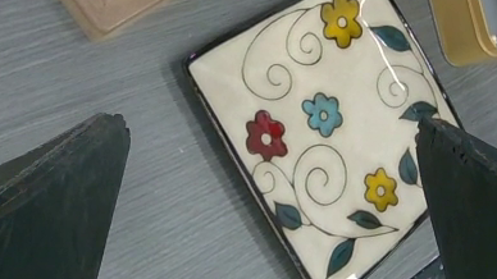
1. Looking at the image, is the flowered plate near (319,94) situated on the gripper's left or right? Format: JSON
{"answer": "right"}
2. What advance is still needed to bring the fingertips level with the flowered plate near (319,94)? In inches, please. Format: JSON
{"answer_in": 6.3}
